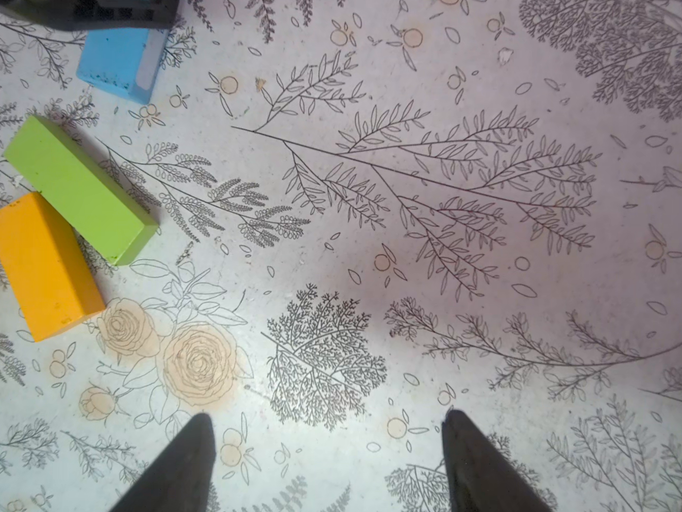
(1) What's the distance from my viewpoint to the green block at x=45, y=155?
A. 34.3cm B. 7.7cm C. 72.7cm D. 16.2cm
Solution: D.
(2) More than 5.1cm wide: is that true of the green block at x=45, y=155?
A. No B. Yes
Solution: A.
(3) What would a ruler say the green block at x=45, y=155 is, lengthwise?
A. 7.8cm B. 16.5cm
Solution: A.
(4) please estimate depth for the blue block at x=121, y=53
A. 33.6cm B. 15.6cm C. 49.4cm D. 22.9cm
Solution: B.
